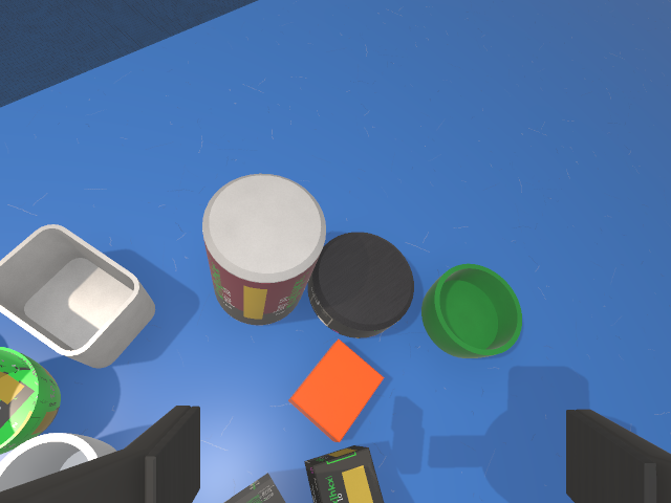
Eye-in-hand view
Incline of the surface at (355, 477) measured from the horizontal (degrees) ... 0
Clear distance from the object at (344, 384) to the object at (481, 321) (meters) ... 0.060
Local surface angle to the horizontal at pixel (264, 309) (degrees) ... 90
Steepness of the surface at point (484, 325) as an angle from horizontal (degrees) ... 0
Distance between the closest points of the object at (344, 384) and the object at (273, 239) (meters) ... 0.043
